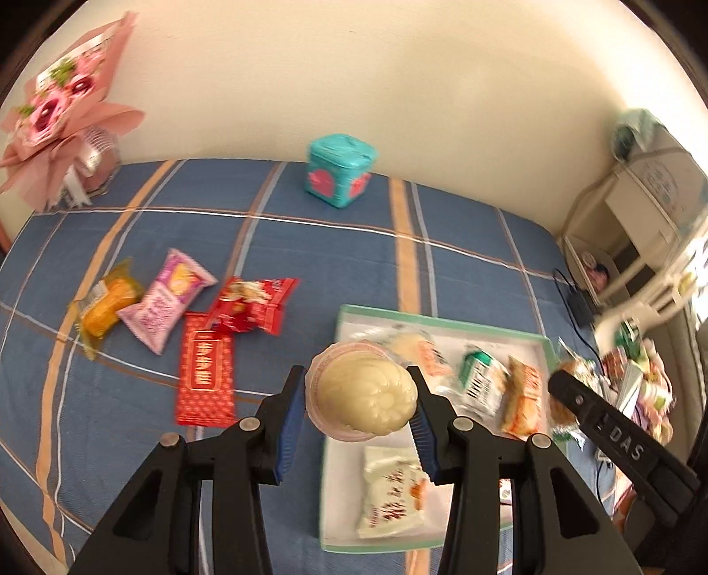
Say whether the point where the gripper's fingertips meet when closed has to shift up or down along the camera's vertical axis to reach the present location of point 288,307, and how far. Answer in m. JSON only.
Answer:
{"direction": "up", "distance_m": 0.031}

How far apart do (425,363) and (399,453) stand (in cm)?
9.5

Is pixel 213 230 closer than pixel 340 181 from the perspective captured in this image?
Yes

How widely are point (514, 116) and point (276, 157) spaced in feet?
1.539

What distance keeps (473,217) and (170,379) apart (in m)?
0.527

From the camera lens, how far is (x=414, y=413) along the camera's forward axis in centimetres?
9.3

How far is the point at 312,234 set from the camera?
34.5 centimetres

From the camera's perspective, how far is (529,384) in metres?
0.251

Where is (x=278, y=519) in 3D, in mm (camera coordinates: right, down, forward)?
(-66, 189, 176)

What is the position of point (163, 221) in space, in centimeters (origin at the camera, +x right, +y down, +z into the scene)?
(-27.3, -11.8, 30.8)

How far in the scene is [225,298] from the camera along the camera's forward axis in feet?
0.778

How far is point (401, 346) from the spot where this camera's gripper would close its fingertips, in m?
0.089

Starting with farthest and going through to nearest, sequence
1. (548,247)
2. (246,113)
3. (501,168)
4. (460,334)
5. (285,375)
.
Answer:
(548,247)
(501,168)
(246,113)
(460,334)
(285,375)

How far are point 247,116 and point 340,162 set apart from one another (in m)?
0.241

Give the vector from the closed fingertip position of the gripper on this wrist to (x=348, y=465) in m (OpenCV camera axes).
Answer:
(-0.003, 0.112, 0.085)

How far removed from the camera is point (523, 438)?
23.1cm

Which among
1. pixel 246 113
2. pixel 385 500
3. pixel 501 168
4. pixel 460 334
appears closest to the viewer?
pixel 385 500

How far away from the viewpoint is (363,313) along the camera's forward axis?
27.7cm

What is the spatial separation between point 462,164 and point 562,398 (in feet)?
1.559

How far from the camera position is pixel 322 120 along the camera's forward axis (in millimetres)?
401

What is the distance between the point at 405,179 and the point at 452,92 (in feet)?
0.666

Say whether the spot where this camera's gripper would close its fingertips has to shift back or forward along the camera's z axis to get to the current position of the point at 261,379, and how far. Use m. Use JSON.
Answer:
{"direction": "forward", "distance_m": 0.112}

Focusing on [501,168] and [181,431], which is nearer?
[181,431]

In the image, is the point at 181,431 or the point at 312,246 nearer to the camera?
the point at 181,431

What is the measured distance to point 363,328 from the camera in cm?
28.8

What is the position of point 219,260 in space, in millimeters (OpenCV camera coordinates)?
(-160, -52, 297)

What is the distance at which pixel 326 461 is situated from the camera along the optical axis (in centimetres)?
19.6
